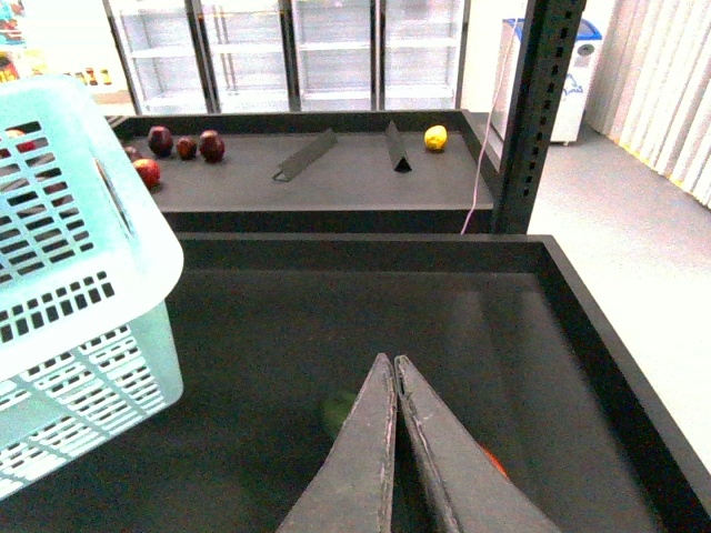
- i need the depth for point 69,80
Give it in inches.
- roughly 14.1 in
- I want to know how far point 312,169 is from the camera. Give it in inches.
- roughly 48.7 in
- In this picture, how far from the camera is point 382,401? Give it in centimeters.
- roughly 8.1 cm
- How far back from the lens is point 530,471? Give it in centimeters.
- roughly 50.0 cm
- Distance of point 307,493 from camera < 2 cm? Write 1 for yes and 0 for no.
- 0
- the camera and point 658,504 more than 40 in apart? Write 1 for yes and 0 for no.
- 0
